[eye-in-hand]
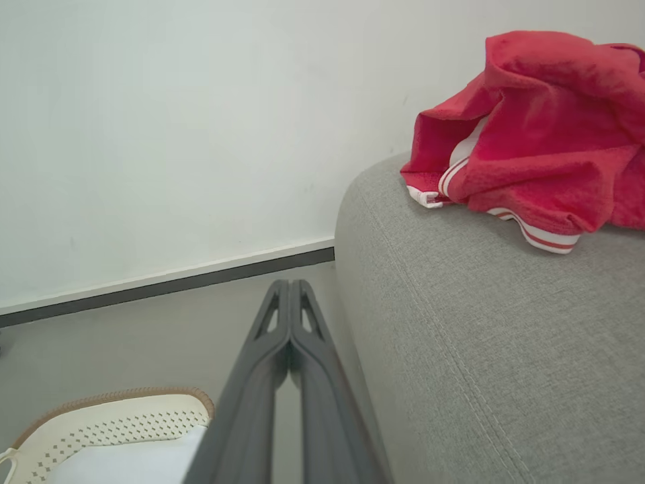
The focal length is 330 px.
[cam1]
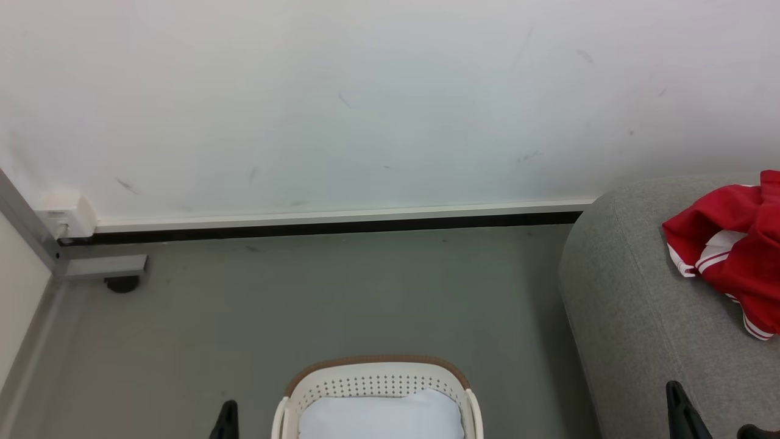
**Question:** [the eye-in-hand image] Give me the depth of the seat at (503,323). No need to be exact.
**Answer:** about 22 cm

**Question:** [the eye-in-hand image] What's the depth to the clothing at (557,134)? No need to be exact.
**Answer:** about 25 cm

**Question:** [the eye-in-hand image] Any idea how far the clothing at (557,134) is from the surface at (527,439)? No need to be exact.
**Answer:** about 21 cm

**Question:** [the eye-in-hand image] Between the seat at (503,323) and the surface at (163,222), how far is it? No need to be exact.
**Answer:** about 70 cm

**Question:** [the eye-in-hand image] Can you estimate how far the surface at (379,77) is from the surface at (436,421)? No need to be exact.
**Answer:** about 59 cm

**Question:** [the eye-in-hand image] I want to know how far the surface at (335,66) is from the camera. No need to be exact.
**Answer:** about 61 cm

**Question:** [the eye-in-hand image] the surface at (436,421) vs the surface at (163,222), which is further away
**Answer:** the surface at (163,222)

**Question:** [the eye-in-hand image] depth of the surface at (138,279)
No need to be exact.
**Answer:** about 78 cm

